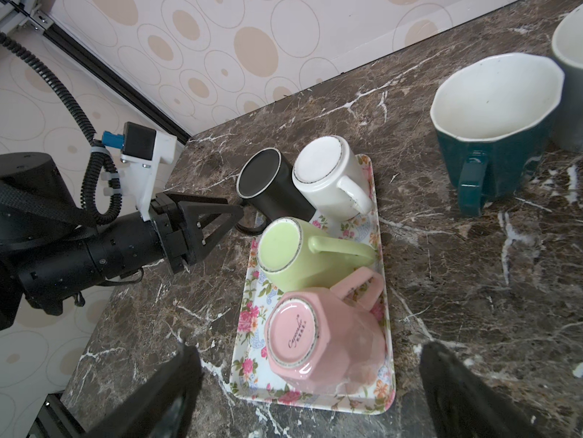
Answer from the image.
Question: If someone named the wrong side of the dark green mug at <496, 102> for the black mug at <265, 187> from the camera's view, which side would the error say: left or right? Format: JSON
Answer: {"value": "right"}

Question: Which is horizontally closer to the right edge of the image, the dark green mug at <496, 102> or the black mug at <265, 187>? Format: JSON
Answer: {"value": "the dark green mug"}

